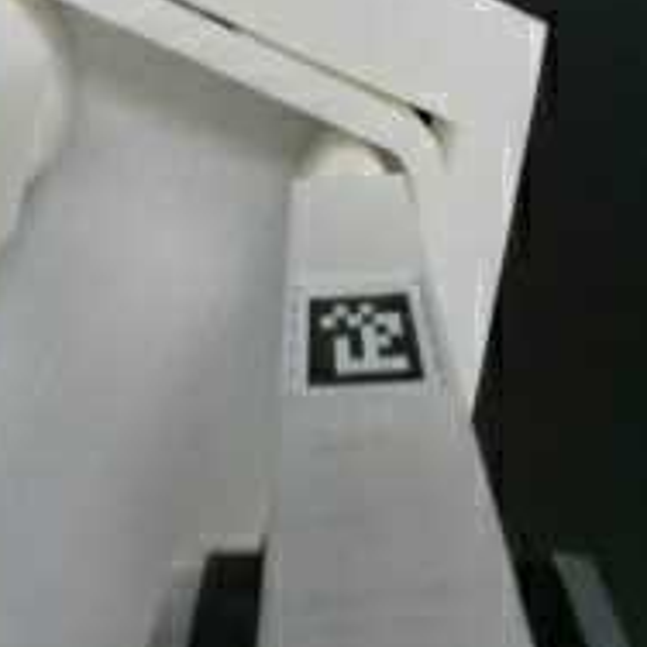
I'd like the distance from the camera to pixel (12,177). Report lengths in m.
0.140
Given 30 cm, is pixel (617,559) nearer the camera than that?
yes
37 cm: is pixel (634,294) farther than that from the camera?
no
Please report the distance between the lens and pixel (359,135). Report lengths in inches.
6.0
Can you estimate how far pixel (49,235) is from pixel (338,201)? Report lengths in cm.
10.6
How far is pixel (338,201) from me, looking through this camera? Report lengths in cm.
12.8
